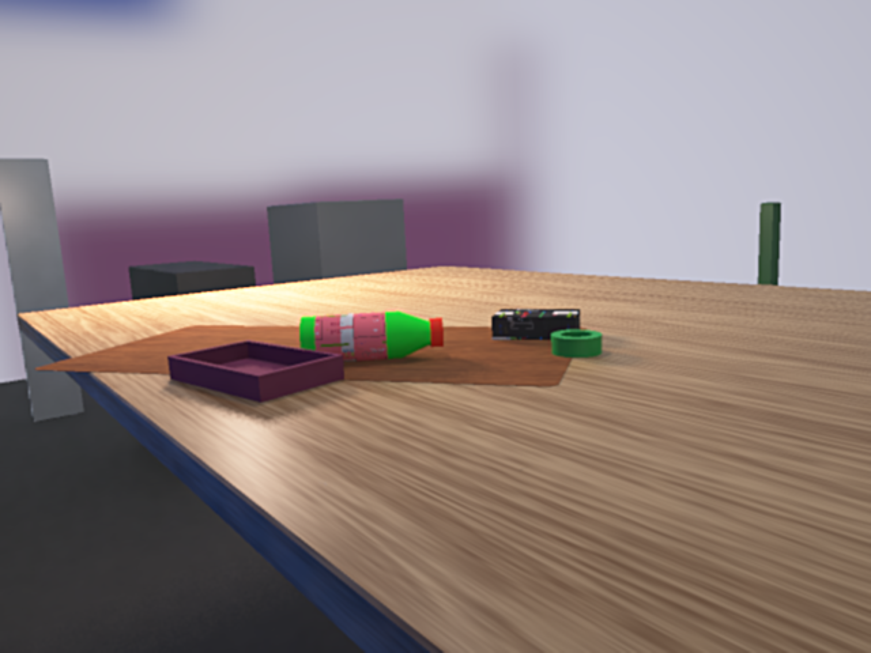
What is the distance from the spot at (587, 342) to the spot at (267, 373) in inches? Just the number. 11.9
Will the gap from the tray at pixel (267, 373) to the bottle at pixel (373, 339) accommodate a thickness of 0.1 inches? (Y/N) Y
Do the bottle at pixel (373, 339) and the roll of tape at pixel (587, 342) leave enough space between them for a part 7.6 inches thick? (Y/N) N
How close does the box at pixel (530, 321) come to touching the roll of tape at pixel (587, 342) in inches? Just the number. 1.4
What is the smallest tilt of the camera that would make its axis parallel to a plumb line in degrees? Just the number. 80
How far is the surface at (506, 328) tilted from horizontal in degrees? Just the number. 90
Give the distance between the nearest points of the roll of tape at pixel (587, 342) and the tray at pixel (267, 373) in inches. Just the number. 8.3
